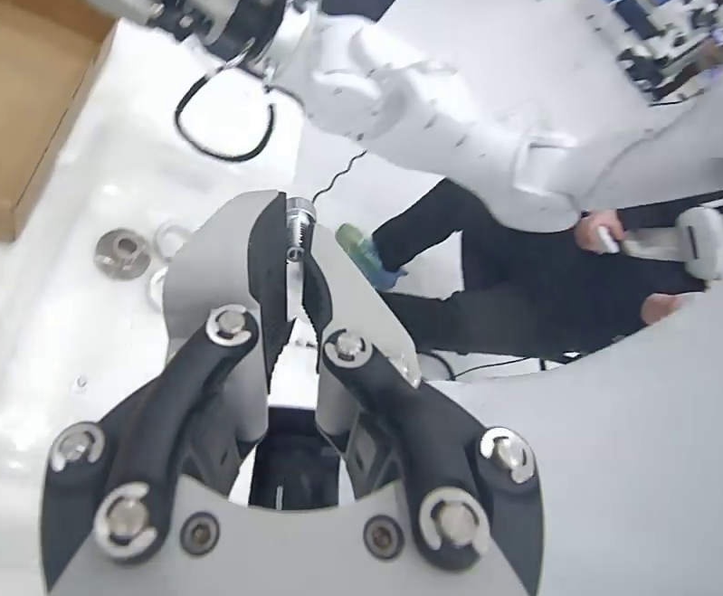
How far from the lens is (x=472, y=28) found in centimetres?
341.5

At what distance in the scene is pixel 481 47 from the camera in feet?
10.97

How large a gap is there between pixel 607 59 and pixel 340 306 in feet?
24.01

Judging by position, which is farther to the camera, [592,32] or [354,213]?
[592,32]

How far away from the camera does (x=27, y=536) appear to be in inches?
12.26

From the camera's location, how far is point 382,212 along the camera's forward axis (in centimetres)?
184.9

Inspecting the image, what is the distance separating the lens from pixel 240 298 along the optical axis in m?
0.10

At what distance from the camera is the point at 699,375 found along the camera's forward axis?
12.67 inches

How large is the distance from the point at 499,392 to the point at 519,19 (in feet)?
16.57

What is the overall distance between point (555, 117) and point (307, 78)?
384.9 centimetres

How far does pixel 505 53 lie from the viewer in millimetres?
3590

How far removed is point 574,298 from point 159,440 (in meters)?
1.20

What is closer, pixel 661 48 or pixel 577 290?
pixel 577 290

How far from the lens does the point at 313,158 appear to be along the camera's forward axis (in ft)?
5.60

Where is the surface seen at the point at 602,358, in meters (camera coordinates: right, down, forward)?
(0.201, 0.049, 0.403)

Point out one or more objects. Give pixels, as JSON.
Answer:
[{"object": "small silver threaded bolt", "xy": [300, 228]}]

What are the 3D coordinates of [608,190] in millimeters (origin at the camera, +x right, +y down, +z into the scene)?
(265, -116, 490)

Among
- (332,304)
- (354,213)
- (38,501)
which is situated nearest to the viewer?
(332,304)
